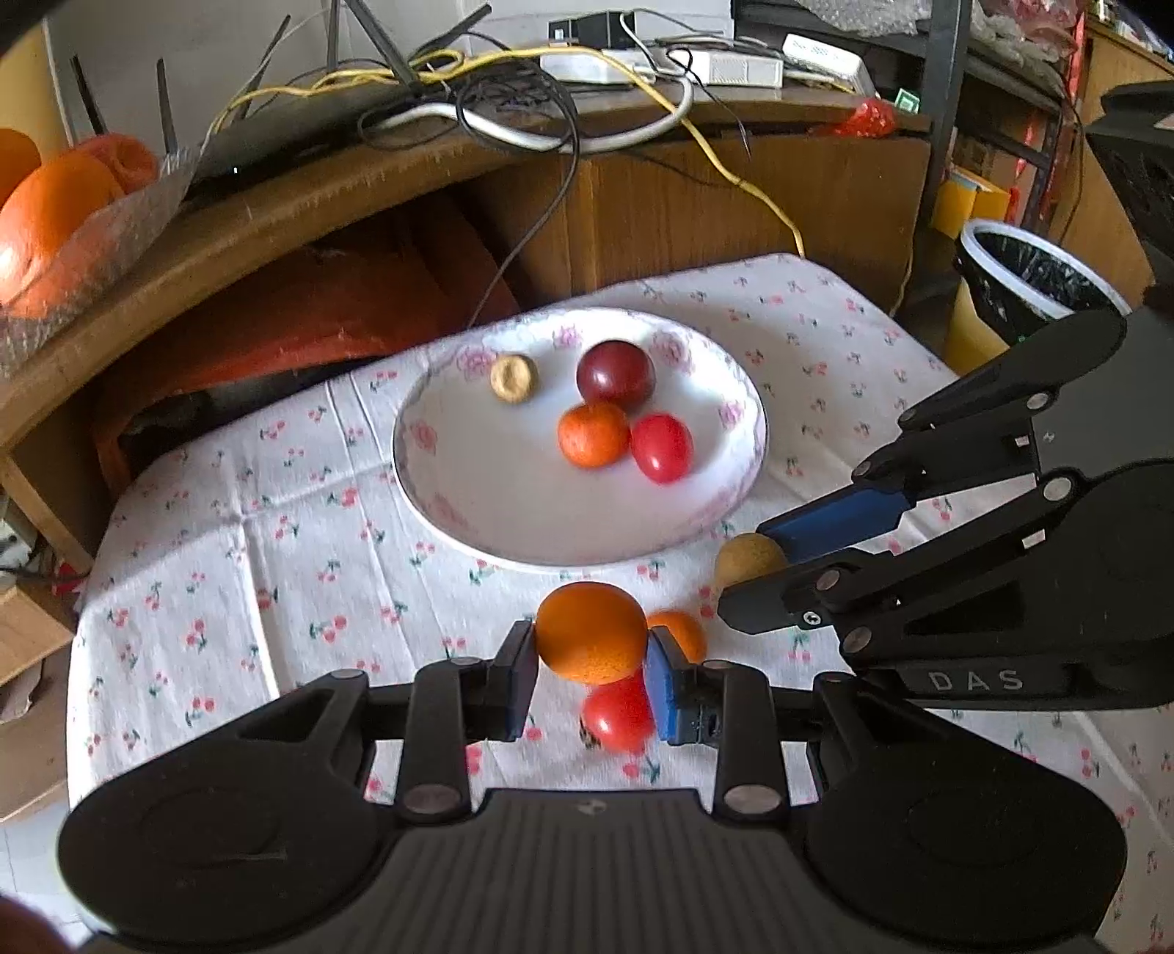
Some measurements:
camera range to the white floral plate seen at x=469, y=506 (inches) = 10
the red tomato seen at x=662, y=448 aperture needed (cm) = 3
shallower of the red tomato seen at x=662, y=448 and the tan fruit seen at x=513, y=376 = red tomato
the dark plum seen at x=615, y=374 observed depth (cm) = 27
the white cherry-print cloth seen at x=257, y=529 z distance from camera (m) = 0.26
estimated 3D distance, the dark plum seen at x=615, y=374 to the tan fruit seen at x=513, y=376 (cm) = 6
